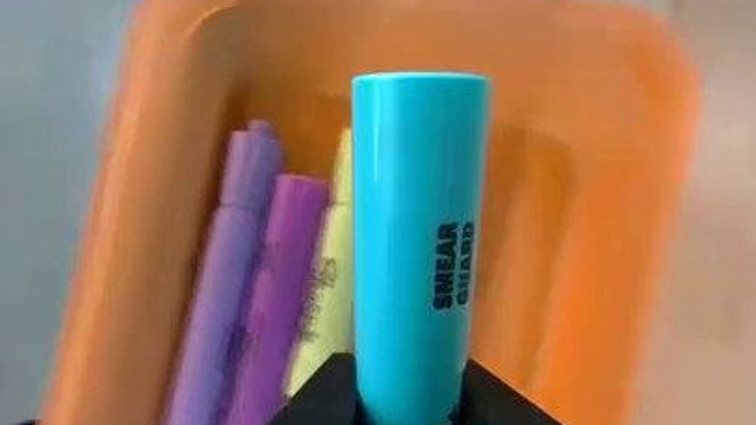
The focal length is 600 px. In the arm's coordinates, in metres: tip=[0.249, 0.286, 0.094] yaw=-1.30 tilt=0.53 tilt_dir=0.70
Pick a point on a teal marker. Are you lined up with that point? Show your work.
Teal marker: at (418, 110)
Where the gripper would land: (410, 388)
Error right in the picture ~ 0.009 m
Error up in the picture ~ 0.035 m
Picture right, in the arm's axes = (cos(yaw), sin(yaw)) = (cos(-1.30), sin(-1.30)) = (0.267, -0.964)
Picture up, in the arm's axes = (-sin(yaw), cos(yaw)) = (0.964, 0.267)
Move = error right * picture right + error up * picture up = 0.009 * (0.267, -0.964) + 0.035 * (0.964, 0.267) = (0.036, 0.001) m
New position = tip + move = (0.249, 0.286) + (0.036, 0.001) = (0.285, 0.287) m
Length of the move = sqrt(0.036**2 + 0.001**2) = 0.036 m
Lined up (within 0.02 m)? 0.036 >= 0.02, so no
